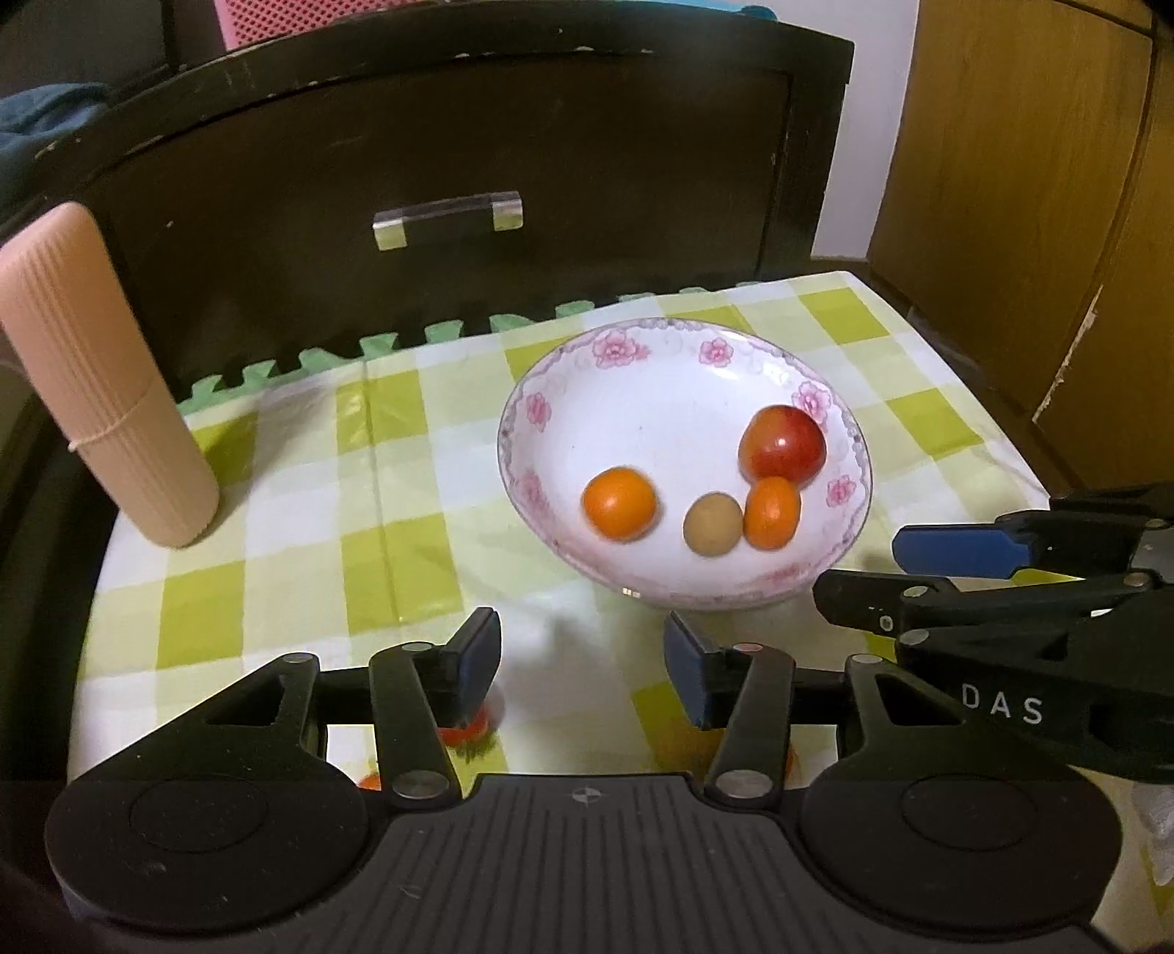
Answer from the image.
(1) To move the red apple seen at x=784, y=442 toward the middle of the image, do I slide it left or right?
Solution: left
(2) Left or right: which direction should I push the red apple to widen its gap from the photo's centre line?
Solution: right
